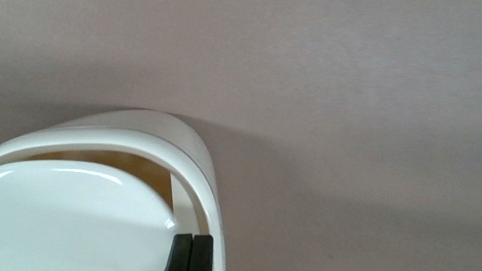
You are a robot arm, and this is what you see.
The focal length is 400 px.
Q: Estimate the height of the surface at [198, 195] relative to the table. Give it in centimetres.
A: 13.9 cm
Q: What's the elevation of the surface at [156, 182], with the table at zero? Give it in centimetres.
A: 13.2 cm
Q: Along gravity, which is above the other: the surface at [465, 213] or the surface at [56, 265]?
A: the surface at [56, 265]
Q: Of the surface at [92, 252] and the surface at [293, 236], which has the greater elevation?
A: the surface at [92, 252]
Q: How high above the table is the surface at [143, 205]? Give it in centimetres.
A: 14.1 cm
